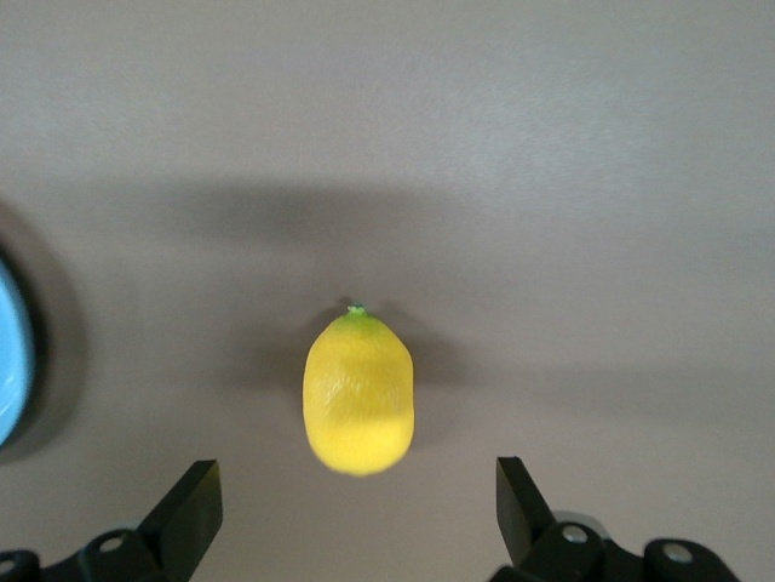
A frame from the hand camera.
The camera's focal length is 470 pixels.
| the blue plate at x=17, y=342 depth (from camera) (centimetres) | 28 |
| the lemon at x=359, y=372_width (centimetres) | 6 |
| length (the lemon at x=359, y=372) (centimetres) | 9 |
